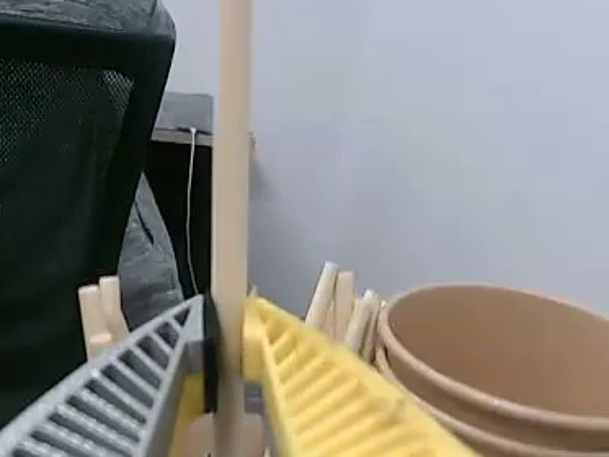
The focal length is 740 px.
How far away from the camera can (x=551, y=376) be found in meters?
0.23

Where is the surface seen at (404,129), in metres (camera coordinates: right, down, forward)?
(0.176, -0.175, 1.315)

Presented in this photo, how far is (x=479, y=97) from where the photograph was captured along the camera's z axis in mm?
1155

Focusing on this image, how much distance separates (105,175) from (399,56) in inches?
29.18

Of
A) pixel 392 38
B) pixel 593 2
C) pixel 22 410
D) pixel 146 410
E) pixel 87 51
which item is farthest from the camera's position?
pixel 392 38

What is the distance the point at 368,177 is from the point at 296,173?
20.6 cm

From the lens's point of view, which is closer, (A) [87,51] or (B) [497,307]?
(B) [497,307]

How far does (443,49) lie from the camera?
4.006ft

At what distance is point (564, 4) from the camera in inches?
39.81

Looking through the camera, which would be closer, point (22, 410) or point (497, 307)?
point (497, 307)

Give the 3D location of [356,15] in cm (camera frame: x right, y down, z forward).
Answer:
(10.4, -42.3, 145.8)

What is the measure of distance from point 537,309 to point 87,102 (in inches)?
21.34

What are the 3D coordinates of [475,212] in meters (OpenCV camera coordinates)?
(0.264, -0.025, 1.165)

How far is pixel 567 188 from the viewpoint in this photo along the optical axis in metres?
1.01

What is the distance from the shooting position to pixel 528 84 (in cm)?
106.5

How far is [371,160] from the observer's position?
1.41 meters

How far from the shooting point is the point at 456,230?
120.7cm

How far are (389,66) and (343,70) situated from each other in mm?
168

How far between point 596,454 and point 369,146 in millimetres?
1253

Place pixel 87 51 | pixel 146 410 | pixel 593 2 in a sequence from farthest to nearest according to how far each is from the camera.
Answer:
pixel 593 2, pixel 87 51, pixel 146 410

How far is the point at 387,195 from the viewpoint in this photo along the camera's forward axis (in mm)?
1374

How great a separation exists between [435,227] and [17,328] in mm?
725

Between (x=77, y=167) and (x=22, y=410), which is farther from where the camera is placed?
(x=77, y=167)
